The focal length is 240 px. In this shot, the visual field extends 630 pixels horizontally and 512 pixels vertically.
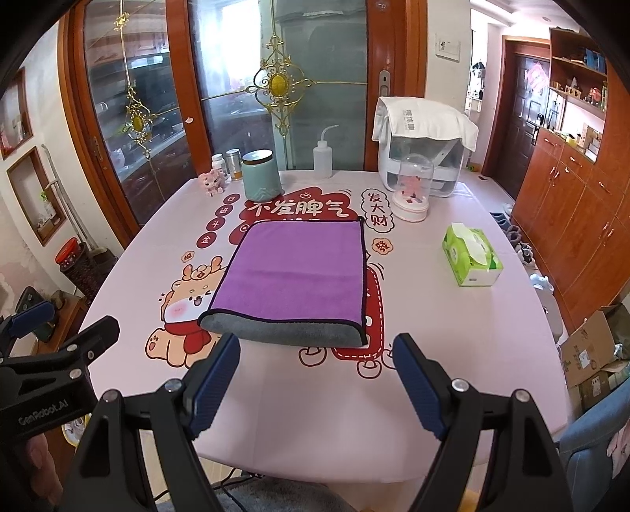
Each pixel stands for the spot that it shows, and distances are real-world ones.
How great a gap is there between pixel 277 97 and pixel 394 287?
716 mm

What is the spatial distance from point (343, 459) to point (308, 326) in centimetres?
21.9

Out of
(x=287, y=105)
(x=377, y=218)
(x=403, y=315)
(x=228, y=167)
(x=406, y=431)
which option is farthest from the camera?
(x=228, y=167)

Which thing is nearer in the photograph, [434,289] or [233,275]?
[434,289]

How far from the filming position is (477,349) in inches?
13.74

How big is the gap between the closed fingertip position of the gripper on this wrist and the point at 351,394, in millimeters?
251

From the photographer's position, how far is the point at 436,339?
1.228 ft

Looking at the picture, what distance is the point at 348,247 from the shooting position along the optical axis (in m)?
0.532

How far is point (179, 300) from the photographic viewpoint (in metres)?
0.451

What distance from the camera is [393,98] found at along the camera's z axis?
0.532 m

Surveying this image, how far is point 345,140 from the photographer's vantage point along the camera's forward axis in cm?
78.4

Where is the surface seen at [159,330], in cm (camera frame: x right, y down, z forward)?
(-31.5, 12.0, 40.2)

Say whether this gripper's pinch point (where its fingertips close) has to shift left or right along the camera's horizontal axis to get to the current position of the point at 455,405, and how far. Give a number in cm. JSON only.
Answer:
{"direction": "right", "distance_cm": 5.0}

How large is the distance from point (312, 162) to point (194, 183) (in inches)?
18.90

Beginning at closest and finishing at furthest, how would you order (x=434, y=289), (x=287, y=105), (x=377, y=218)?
(x=434, y=289)
(x=377, y=218)
(x=287, y=105)

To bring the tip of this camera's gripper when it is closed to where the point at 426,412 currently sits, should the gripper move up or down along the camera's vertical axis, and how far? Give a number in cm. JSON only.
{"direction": "down", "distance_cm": 1.8}

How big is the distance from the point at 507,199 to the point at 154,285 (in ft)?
10.724

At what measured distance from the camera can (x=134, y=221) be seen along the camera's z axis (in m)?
1.129

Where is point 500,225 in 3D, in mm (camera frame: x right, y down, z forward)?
(1754, -431, 1767)

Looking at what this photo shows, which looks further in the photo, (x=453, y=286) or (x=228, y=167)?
(x=228, y=167)

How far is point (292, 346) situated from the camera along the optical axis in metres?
0.383

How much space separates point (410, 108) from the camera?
20.10 inches

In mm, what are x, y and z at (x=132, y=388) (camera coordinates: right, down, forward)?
(-343, 219, 313)

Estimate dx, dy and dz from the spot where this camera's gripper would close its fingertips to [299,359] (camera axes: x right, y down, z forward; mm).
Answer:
(-27, 106, 238)

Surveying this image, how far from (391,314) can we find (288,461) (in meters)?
0.301

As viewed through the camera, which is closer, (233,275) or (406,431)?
(406,431)

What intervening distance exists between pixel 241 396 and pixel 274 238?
0.360m
